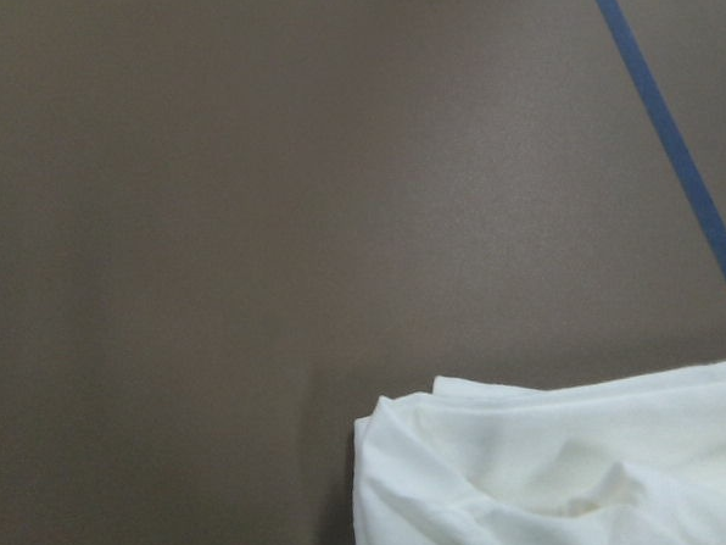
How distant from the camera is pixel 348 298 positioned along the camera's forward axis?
20.4 centimetres

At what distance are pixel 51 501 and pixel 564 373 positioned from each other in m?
0.170

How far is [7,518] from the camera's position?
0.171 meters

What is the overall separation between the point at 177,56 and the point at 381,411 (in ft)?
0.573

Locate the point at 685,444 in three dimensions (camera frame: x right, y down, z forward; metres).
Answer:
(0.106, 0.057, 0.186)

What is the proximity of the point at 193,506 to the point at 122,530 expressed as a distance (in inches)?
0.85

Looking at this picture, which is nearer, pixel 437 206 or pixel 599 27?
pixel 437 206

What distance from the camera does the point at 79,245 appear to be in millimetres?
208

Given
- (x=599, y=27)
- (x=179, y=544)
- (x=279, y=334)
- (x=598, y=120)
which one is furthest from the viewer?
(x=599, y=27)

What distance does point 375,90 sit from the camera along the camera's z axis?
242 mm

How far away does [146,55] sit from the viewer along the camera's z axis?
245mm

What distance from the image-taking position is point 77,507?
17.3 cm

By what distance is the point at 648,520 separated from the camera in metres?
0.165

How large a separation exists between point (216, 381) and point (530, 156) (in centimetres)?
15.1

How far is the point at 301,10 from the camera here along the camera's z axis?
0.848ft

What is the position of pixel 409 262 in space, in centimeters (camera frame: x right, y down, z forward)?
(1.7, -0.4, 21.1)

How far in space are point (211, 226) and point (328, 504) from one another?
0.352 feet

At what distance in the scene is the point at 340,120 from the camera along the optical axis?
0.235 m

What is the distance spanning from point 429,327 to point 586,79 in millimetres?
138

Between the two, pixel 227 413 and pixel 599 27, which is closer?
pixel 227 413

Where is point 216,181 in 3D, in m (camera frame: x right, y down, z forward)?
(-0.057, -0.036, 0.221)

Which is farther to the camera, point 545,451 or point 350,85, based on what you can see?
point 350,85

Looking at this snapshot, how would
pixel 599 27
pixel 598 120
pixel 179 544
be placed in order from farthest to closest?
pixel 599 27, pixel 598 120, pixel 179 544
